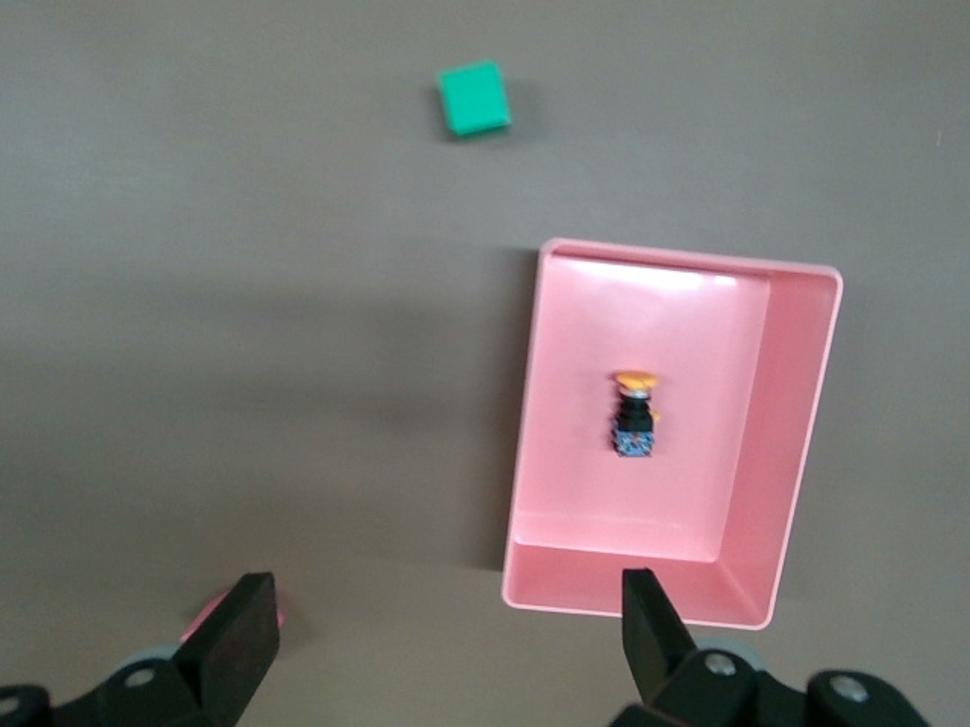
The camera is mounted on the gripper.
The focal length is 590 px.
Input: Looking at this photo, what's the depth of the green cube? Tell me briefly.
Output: 49.1 cm.
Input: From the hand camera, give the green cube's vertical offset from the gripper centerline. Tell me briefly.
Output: Target offset 25.1 cm up.
